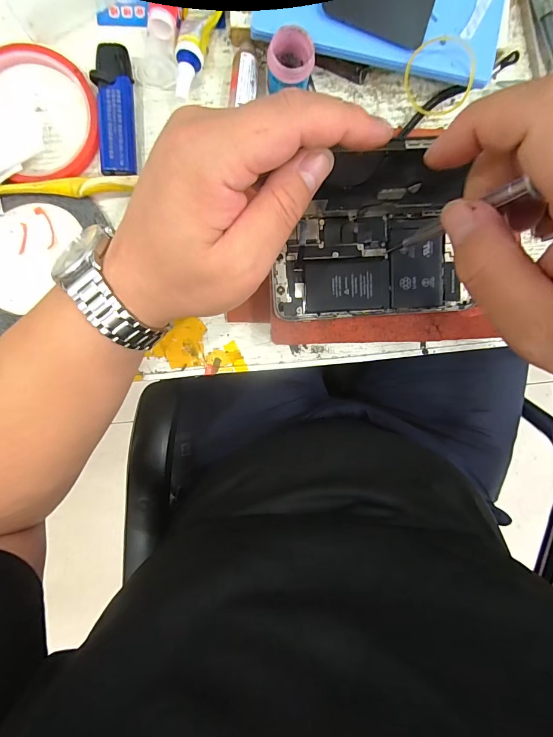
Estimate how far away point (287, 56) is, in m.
0.232
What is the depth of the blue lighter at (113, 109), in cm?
24.9
